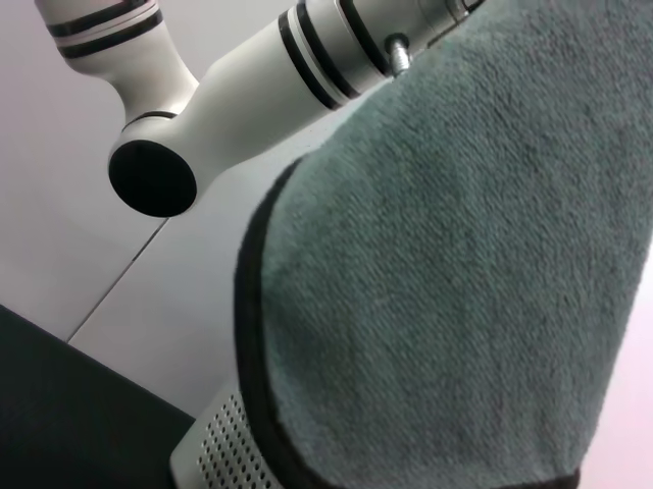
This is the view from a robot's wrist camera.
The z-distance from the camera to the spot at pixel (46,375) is 57.4 centimeters.
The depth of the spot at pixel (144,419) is 63.1 centimeters.
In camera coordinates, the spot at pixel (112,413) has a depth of 59.9 centimeters.
